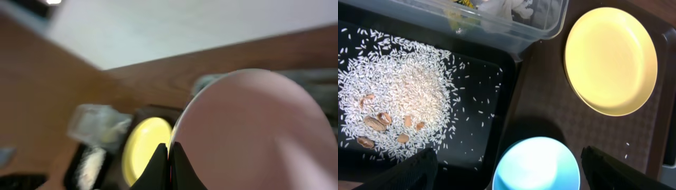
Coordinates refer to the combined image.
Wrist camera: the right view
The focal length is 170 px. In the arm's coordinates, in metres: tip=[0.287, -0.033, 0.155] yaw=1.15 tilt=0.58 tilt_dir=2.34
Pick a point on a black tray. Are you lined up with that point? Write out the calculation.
Black tray: pixel (488, 132)
Going straight down, the gripper lands at: (481, 127)
Offset right in the picture ≈ 0.010 m
Offset up in the picture ≈ -0.009 m
Picture right, in the arm's axes = (cos(yaw), sin(yaw)) = (cos(1.15), sin(1.15)) = (0.408, 0.913)
Picture up, in the arm's axes = (-sin(yaw), cos(yaw)) = (-0.913, 0.408)
Move = offset right * picture right + offset up * picture up = 0.010 * (0.408, 0.913) + (-0.009) * (-0.913, 0.408) = (0.012, 0.005) m
Target = tip + move = (0.287, -0.033) + (0.012, 0.005) = (0.299, -0.028) m
Length of the move = sqrt(0.012^2 + 0.005^2) = 0.013 m
Lined up (within 0.02 m)? 0.013 < 0.02, so yes
